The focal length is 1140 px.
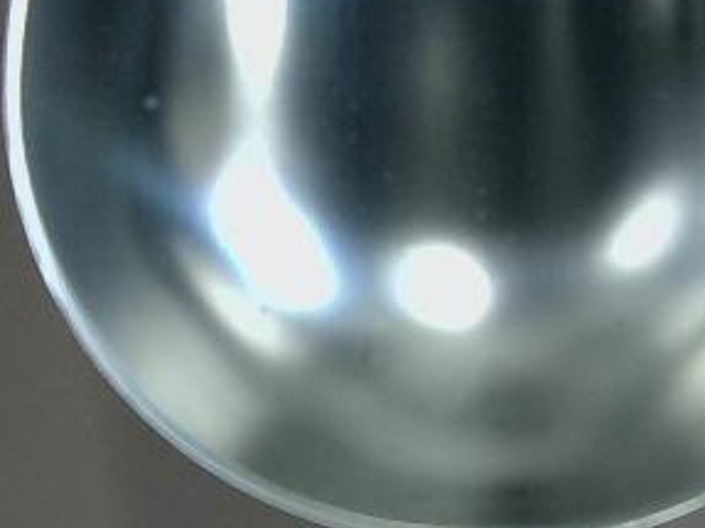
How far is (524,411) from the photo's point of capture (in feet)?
0.435

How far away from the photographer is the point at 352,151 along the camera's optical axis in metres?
0.138

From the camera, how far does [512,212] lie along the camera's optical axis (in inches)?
5.47

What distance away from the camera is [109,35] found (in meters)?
0.132

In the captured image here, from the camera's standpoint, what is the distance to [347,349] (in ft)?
0.445

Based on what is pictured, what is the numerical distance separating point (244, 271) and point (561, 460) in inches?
1.69

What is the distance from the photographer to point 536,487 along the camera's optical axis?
4.77 inches

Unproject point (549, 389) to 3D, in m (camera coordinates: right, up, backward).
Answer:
(0.024, -0.015, -0.135)

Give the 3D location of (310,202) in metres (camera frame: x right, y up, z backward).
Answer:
(-0.005, 0.007, -0.137)

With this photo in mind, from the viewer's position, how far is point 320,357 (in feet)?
0.443

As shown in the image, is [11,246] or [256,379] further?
[11,246]

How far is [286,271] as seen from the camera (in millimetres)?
136

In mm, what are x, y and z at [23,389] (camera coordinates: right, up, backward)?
(-73, -28, -251)

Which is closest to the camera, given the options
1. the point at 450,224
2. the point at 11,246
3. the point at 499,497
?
the point at 499,497

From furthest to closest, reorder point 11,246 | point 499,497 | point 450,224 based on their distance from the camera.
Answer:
point 11,246 > point 450,224 > point 499,497

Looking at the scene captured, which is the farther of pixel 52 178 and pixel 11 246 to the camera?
pixel 11 246

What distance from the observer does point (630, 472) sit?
126 mm

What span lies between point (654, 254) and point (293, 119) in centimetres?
4.7

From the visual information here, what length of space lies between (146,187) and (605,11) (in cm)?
5.9

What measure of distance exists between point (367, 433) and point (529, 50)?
0.165 feet

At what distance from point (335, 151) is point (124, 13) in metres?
0.029
